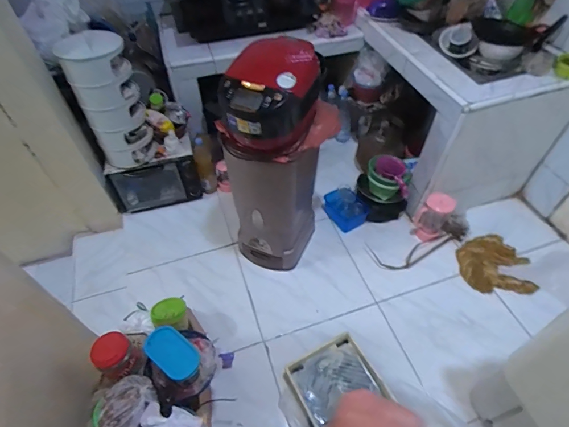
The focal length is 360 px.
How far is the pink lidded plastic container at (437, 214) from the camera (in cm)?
160.9
